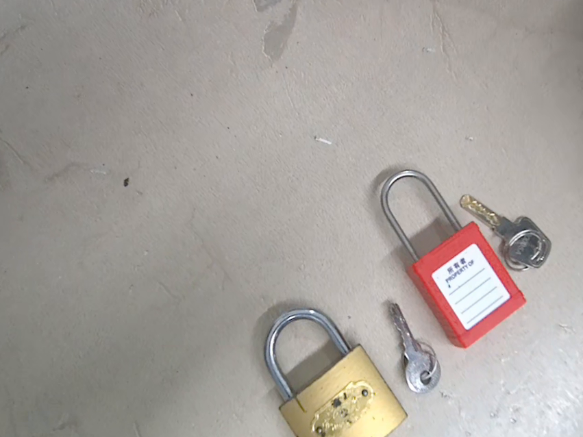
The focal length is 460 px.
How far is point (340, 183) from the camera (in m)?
0.25
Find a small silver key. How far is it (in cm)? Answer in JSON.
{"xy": [422, 361], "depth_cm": 23.1}
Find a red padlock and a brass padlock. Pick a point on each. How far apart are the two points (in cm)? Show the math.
Red padlock: pixel (463, 279), depth ≈ 22.2 cm
Brass padlock: pixel (344, 413), depth ≈ 21.2 cm
Offset across the image ≈ 8.1 cm
Depth offset = 22.2 − 21.2 = 1.0 cm
Straight-line distance = √(offset across the image² + depth offset²) = √(8.1² + 1.0²) = 8.2 cm
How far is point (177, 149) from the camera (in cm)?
24.5
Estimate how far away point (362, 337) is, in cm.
23.5
